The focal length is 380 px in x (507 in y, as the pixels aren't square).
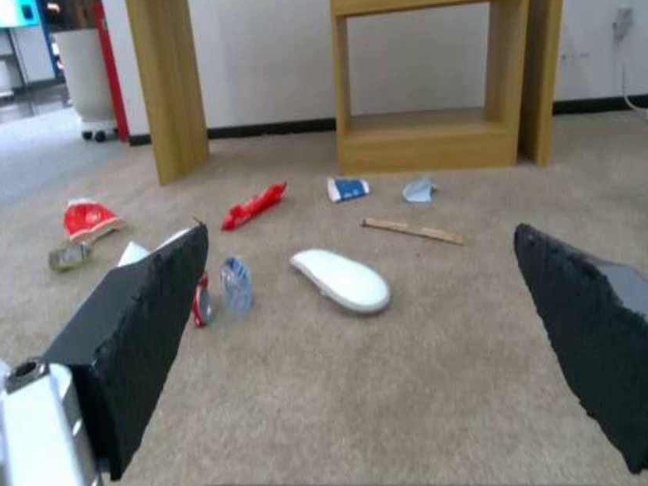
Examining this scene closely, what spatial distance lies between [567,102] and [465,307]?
1.498 meters

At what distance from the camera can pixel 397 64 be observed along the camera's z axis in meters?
1.783

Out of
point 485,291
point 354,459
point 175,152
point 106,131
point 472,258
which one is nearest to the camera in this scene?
point 354,459

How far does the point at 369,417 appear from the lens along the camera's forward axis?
0.498 meters

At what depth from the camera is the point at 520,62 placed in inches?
43.99

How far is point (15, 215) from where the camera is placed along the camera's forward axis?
4.384 ft

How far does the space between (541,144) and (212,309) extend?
1.062m

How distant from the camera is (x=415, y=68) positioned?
5.818 ft

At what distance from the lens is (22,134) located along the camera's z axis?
2856mm

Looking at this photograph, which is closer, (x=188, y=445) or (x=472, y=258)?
(x=188, y=445)

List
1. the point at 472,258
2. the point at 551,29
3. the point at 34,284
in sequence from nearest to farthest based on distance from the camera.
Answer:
the point at 472,258 < the point at 34,284 < the point at 551,29

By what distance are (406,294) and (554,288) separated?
61.7cm

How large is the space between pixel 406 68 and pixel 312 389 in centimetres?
152.2

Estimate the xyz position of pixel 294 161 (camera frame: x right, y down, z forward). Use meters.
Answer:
(-0.120, -0.250, 1.534)

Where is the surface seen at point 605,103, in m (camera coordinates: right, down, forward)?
(1.312, -0.487, 1.693)

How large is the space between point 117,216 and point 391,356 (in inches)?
35.85

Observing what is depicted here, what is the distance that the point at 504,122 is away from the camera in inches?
48.65

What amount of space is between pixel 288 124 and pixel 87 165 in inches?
39.59

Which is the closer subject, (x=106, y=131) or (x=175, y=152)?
(x=175, y=152)

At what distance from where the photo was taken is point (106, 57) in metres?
2.147

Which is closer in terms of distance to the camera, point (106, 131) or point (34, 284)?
point (34, 284)

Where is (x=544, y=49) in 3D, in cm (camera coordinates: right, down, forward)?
(67.0, -44.0, 110.8)

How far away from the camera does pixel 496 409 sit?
48.5cm
